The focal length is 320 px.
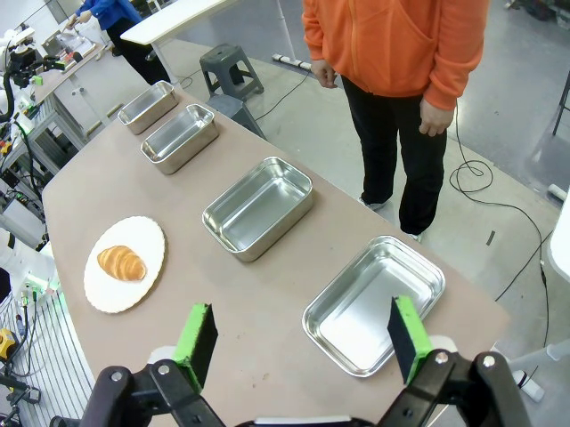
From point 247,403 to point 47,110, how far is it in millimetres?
2354

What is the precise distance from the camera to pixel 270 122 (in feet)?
6.991

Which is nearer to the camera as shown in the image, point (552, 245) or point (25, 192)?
point (552, 245)

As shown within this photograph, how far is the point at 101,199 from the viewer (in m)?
0.757

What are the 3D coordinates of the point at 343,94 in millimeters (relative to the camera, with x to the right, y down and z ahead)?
(403, -874, 2091)

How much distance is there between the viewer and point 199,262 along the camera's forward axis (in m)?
0.573

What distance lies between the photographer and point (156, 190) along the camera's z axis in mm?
712

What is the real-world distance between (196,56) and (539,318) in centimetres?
357.7

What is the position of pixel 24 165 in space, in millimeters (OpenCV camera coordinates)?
(-2139, -456, 1987)

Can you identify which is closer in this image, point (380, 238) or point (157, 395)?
point (157, 395)

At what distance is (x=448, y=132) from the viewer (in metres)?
1.654

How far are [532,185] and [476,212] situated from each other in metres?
0.408

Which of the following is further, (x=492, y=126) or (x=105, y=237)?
(x=492, y=126)

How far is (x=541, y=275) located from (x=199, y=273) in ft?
4.687

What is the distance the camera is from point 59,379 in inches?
26.06

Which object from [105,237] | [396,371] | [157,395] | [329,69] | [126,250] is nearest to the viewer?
[157,395]

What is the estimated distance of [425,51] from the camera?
575mm

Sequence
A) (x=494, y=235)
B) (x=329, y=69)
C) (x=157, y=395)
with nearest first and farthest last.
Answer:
(x=157, y=395), (x=329, y=69), (x=494, y=235)

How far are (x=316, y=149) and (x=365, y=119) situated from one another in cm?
83.8

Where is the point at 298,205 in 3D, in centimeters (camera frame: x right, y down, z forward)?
(2.2, -2.4, 52.6)

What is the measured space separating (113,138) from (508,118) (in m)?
2.085

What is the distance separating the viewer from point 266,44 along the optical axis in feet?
9.034

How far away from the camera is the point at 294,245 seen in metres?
0.542
